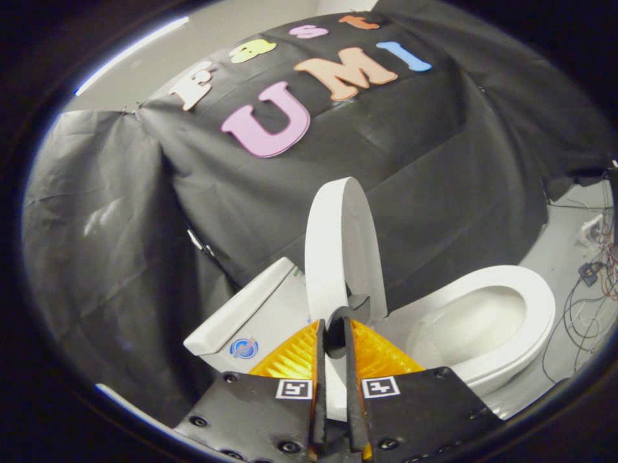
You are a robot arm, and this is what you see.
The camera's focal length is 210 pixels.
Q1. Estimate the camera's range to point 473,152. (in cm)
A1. 60.1

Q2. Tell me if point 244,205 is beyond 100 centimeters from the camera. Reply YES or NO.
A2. NO

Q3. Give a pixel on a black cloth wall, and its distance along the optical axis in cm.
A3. 434,161, 63.2 centimeters

